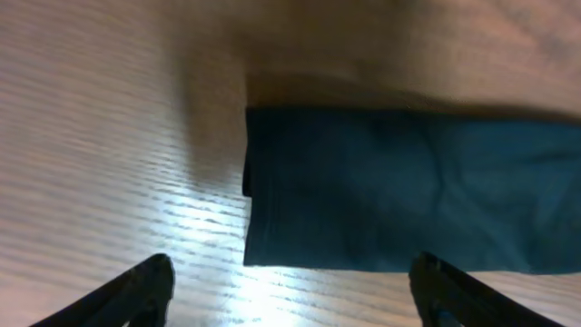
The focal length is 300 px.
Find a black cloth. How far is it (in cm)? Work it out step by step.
Position in the image: (378, 186)
Edges: (411, 261), (414, 113)
Size in the image = √((414 - 411)² + (261 - 113)²) = 148 px
Real size ≈ 8.2 cm
Distance = focal length · real size / size in the image = 300 · 8.2 / 148 = 16.6 cm
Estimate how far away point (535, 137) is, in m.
0.160
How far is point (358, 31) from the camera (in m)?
0.139
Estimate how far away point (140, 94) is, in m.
0.134
